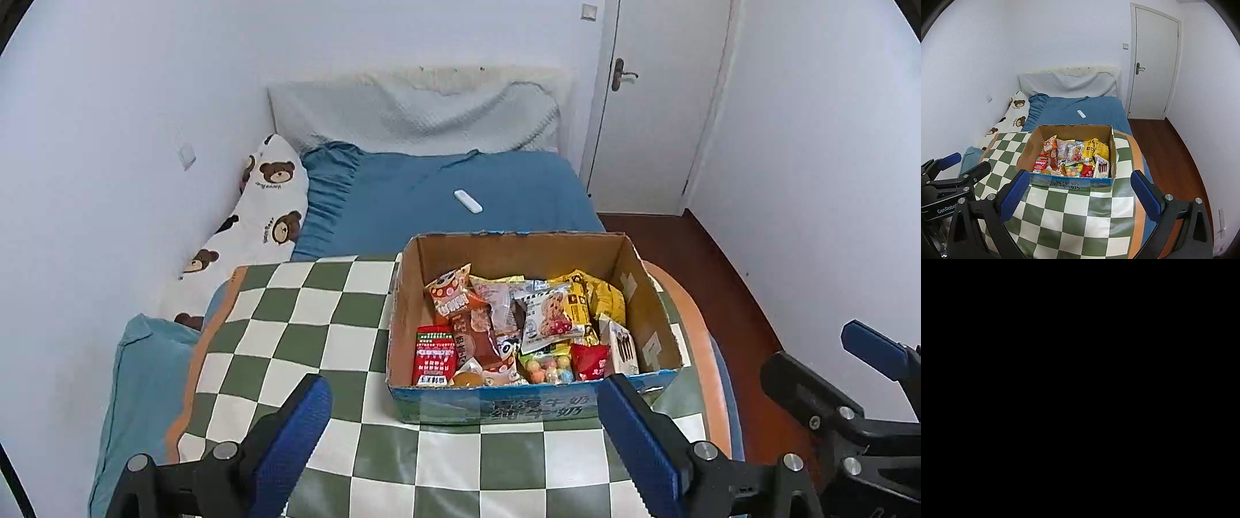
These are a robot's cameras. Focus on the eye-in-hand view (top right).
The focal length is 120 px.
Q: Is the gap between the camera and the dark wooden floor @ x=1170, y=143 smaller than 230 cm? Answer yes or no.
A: Yes
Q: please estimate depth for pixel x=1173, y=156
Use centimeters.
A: Depth: 134.6 cm.
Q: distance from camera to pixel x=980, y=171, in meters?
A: Close to 0.106 m.
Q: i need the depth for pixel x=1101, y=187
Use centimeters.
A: Depth: 35.9 cm.
